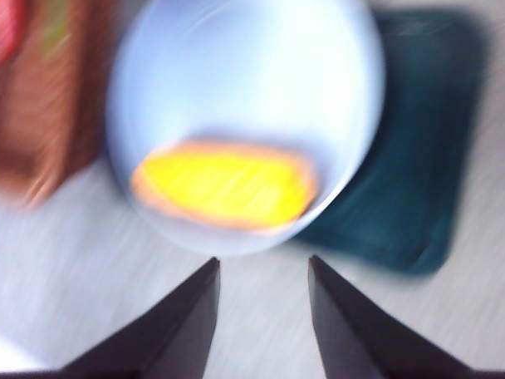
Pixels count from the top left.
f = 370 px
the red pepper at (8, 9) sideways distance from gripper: left by 24.6 cm
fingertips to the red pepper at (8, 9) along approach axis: 29.1 cm
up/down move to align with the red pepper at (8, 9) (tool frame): up by 9.4 cm
